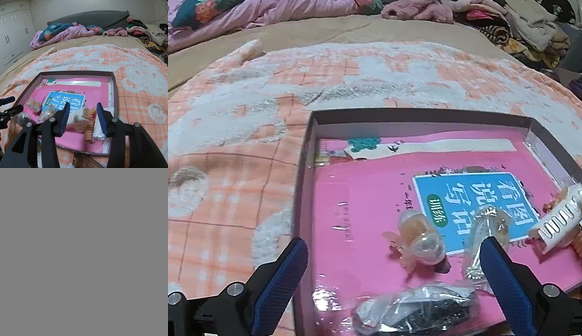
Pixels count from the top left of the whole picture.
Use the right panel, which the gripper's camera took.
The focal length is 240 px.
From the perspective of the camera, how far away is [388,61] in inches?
20.00

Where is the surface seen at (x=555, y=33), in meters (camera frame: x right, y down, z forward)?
(1.267, -0.997, 1.153)

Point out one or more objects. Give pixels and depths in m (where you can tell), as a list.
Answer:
- orange coil tie [580,246]
- shallow grey box [305,179]: 0.194 m
- pink booklet [362,203]: 0.206 m

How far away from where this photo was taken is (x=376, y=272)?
0.527 feet

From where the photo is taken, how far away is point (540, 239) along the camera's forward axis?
0.16 metres

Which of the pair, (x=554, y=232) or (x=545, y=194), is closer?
(x=554, y=232)

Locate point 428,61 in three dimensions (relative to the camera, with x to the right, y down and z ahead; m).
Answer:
(0.128, -0.263, 0.539)

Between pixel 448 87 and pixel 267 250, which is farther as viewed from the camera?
pixel 448 87

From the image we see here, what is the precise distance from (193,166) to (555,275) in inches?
14.78

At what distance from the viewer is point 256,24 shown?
1.02m

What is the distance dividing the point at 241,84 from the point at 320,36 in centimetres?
44.0

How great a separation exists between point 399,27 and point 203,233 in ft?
3.38

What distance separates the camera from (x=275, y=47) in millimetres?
648

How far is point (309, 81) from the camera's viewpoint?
39.6 centimetres

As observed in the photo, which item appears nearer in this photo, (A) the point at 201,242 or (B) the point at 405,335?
(B) the point at 405,335

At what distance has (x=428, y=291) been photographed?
0.391ft

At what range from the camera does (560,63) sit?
125.6 cm

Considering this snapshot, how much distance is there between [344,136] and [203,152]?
0.16 m
